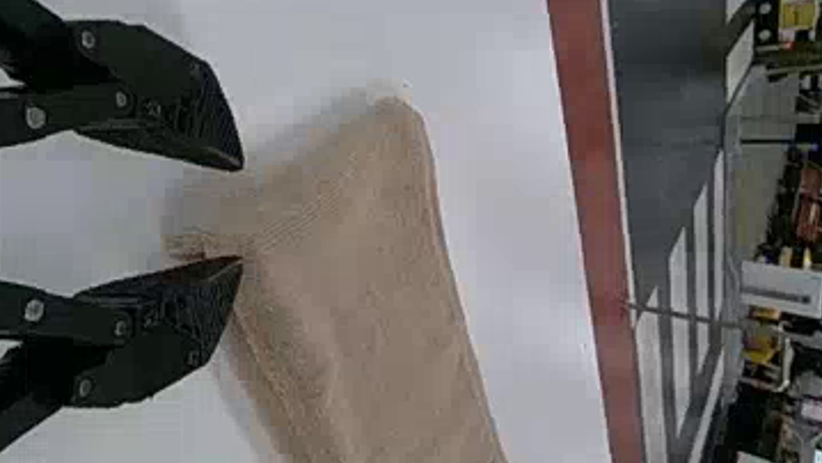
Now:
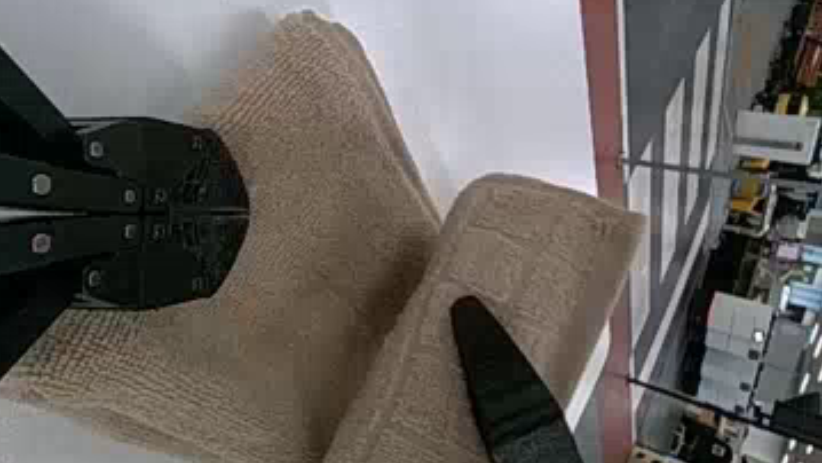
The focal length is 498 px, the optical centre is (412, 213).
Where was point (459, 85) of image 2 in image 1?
[485, 256]
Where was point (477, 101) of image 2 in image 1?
[497, 267]
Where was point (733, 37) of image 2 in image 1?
[730, 192]
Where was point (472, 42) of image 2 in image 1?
[495, 227]
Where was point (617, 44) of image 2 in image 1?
[618, 197]
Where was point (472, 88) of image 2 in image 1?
[494, 257]
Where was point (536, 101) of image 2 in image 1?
[540, 265]
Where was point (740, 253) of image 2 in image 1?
[761, 409]
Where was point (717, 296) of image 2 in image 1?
[742, 457]
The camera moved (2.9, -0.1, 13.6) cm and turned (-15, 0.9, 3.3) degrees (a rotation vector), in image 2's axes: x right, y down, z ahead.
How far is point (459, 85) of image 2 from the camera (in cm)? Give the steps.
Same point in image 1: (485, 256)
Lens distortion: small
Without the rotation = (485, 256) rotated by (15, -0.9, -3.3) degrees = (476, 121)
Parallax in y = 121 - 85 = 36 px
Pixels from centre = 121 - 213 = -92 px
Depth = (focal length · move down - pixels from centre · move ahead) / parallax = (498 · (-0.1) - (-92) · 13.6) / 36 = (-49.8 - (-1251.2)) / 36 = 1201.4 / 36 = 33.4 cm
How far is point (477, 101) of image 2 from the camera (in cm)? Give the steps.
Same point in image 1: (497, 267)
Lens distortion: small
Without the rotation = (497, 267) rotated by (15, -0.9, -3.3) degrees = (489, 131)
Parallax in y = 131 - 101 = 30 px
Pixels from centre = 131 - 213 = -82 px
Depth = (focal length · move down - pixels from centre · move ahead) / parallax = (498 · (-0.1) - (-82) · 13.6) / 30 = (-49.8 - (-1115.2)) / 30 = 1065.4 / 30 = 35.5 cm
